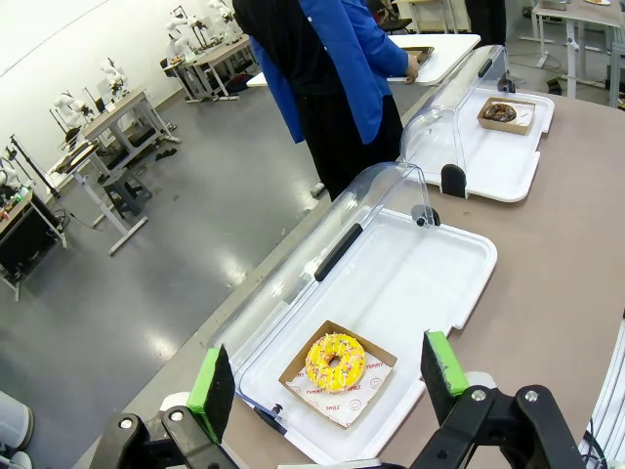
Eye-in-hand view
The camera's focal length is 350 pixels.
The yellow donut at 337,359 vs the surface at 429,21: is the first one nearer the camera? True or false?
true
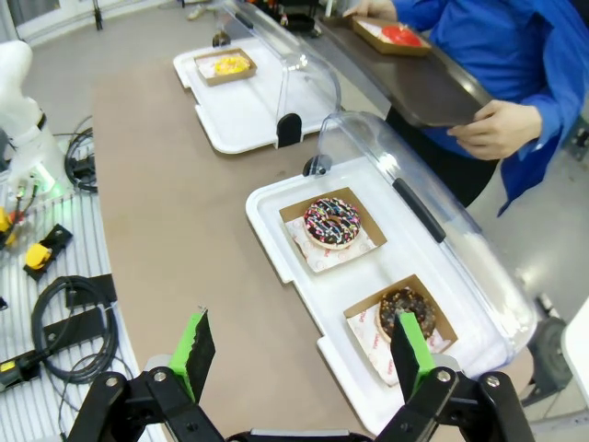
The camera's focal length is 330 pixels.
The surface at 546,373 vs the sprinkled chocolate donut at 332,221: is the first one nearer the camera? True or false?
false
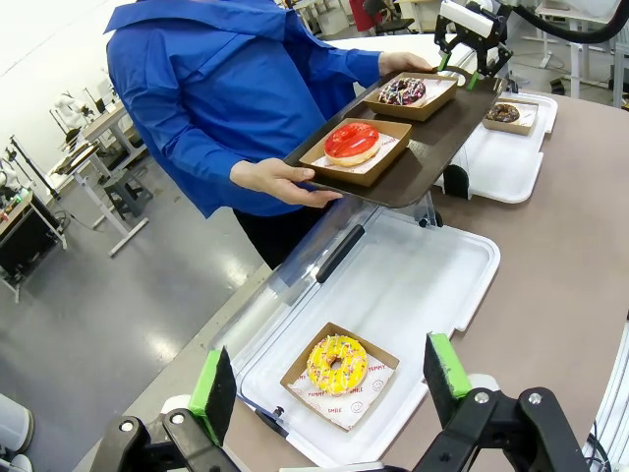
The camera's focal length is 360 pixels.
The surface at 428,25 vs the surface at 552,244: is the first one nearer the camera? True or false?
false
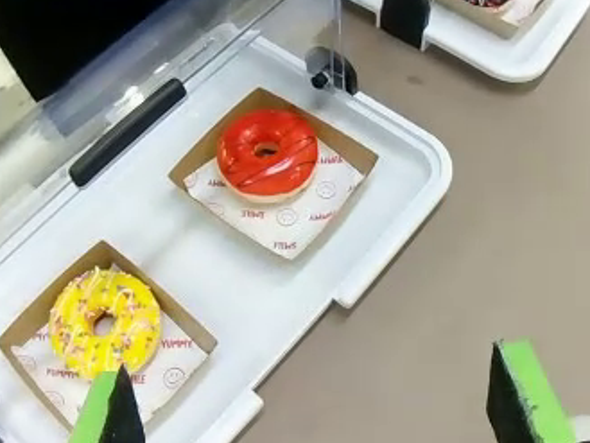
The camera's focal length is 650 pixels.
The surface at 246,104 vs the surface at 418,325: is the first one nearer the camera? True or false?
false
